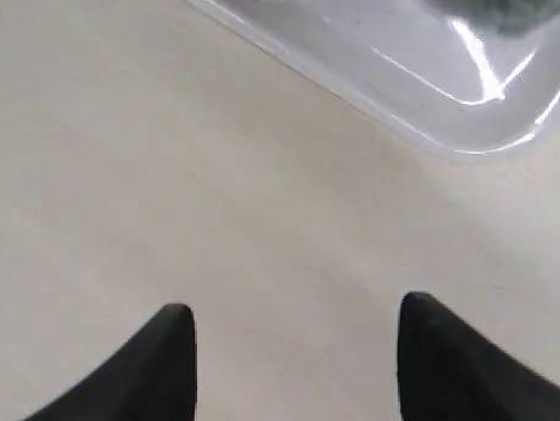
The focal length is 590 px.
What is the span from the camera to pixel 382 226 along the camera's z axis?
9.53 inches

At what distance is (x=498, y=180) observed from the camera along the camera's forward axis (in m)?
0.233

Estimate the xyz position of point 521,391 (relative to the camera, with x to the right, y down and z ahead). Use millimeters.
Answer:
(32, 24, 80)

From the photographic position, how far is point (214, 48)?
22.5 centimetres

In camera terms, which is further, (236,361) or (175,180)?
(236,361)

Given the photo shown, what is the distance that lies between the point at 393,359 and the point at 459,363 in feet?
0.583

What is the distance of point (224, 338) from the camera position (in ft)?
0.861

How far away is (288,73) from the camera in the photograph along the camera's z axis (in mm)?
226

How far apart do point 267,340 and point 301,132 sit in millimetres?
93

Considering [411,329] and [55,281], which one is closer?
[411,329]

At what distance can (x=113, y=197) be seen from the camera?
0.247 m

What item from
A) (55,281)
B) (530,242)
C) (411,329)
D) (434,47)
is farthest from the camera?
(55,281)

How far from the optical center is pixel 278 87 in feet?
0.748

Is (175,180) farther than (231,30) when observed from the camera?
Yes

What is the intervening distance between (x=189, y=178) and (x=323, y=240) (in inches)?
2.38

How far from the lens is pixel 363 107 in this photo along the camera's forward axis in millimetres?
228

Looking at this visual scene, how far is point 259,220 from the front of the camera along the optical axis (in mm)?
245

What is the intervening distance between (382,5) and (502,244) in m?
0.105

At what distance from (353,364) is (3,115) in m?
0.179

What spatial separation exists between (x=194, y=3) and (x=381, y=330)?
152 mm

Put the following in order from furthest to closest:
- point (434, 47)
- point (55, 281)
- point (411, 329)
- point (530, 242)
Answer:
1. point (55, 281)
2. point (530, 242)
3. point (434, 47)
4. point (411, 329)

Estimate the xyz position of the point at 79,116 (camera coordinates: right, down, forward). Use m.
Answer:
(-0.080, -0.037, 0.238)

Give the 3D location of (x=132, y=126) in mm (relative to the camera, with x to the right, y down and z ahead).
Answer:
(-59, -34, 237)
